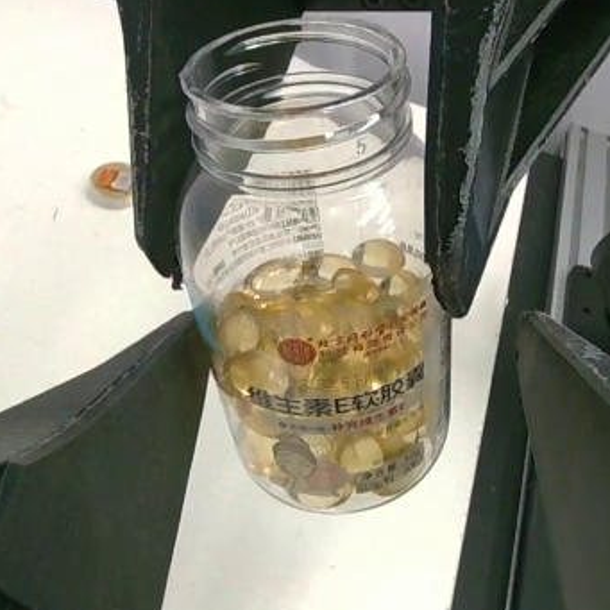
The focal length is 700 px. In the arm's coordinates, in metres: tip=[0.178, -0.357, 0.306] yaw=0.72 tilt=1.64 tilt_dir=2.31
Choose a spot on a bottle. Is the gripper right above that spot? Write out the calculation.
Bottle: pixel (324, 326)
Where the gripper would land: (362, 327)
Error right in the picture ≈ -0.012 m
Error up in the picture ≈ -0.018 m
Picture right, in the arm's axes = (cos(yaw), sin(yaw)) = (cos(0.72), sin(0.72)) = (0.752, 0.659)
Picture up, in the arm's axes = (-sin(yaw), cos(yaw)) = (-0.659, 0.752)
Move = error right · picture right + error up · picture up = -0.012 · (0.752, 0.659) + (-0.018) · (-0.659, 0.752) = (0.003, -0.021) m
Target = tip + move = (0.178, -0.357) + (0.003, -0.021) = (0.181, -0.378) m
Distance to move = √(0.003² + (-0.021)²) = 0.021 m
Lined up (within 0.02 m)? 0.021 ≥ 0.02, so no
